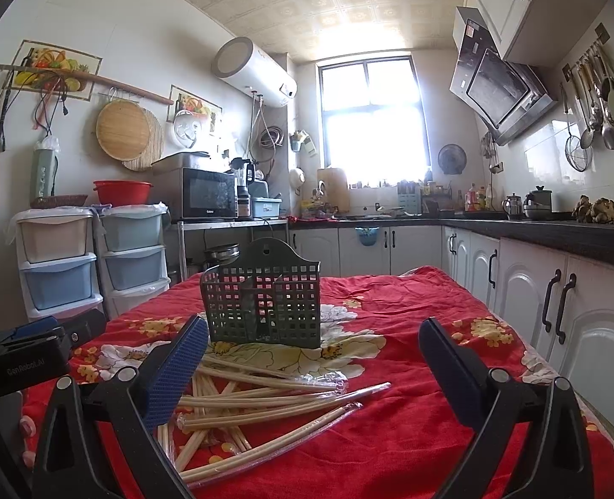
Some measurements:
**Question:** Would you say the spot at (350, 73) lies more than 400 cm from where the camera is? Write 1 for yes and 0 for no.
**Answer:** 0

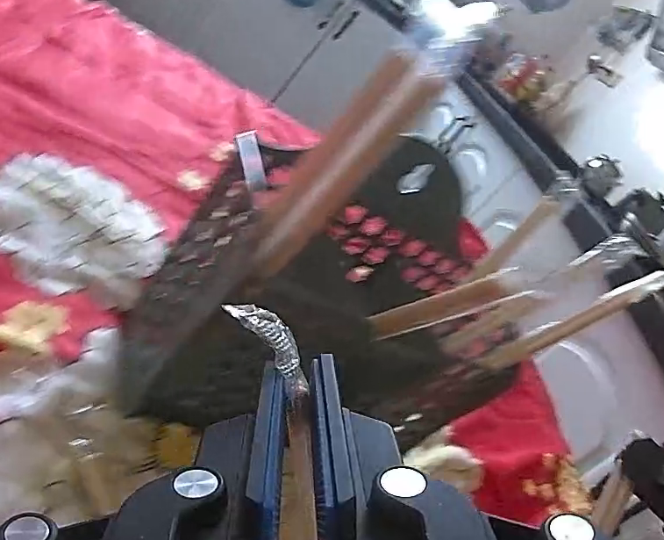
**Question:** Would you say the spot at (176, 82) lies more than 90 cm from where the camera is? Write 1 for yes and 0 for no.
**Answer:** 0

